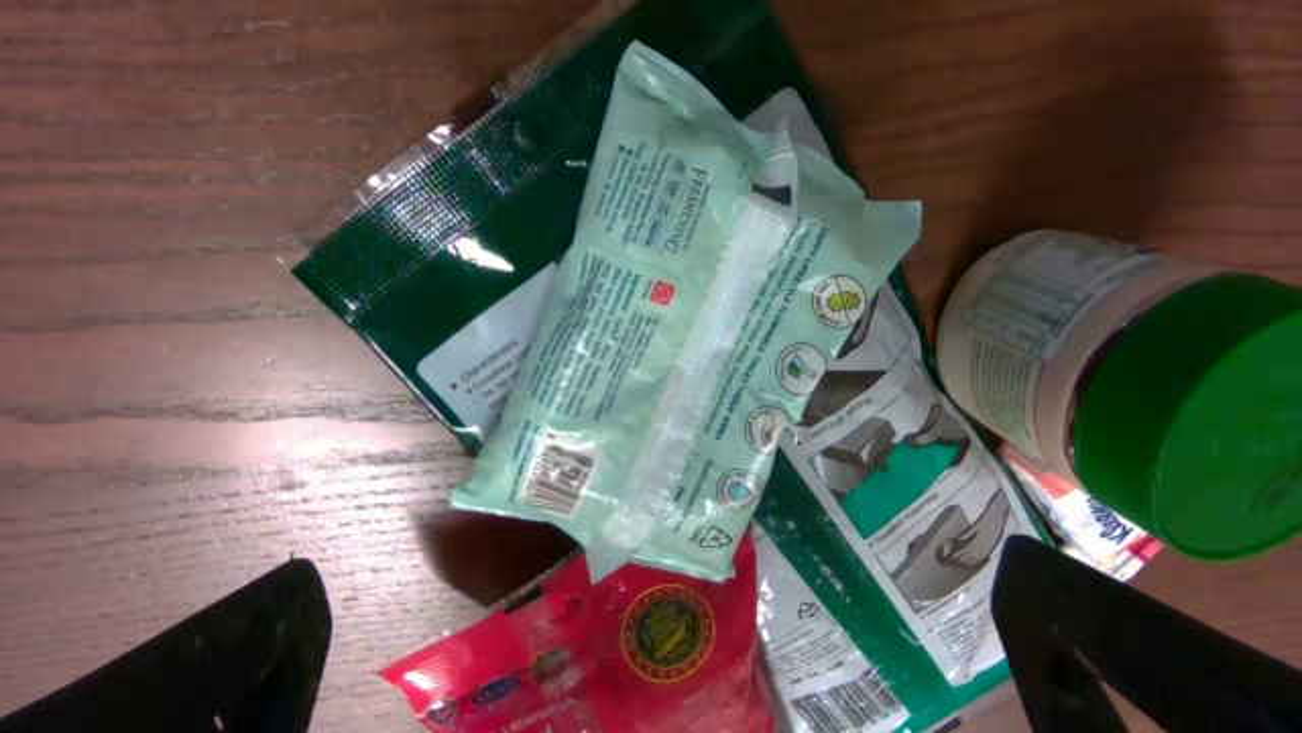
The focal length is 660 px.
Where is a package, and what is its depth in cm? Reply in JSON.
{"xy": [1105, 540], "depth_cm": 24.1}
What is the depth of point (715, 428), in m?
0.17
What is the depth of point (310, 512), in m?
0.20
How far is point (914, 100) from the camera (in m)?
0.19
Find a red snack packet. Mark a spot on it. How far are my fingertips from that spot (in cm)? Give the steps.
Where the fingertips would meet: pixel (643, 606), depth: about 9.5 cm
Red snack packet: pixel (617, 654), depth: about 19.8 cm
Forward = object depth - fingertip depth = 19.8 - 9.5 = 10.3 cm
Right of the fingertips: about -0.8 cm
Down from the fingertips: about 5.3 cm
Distance = sqrt(forward^2 + right^2 + down^2) = sqrt(10.3^2 + (-0.8)^2 + 5.3^2) = 11.6 cm
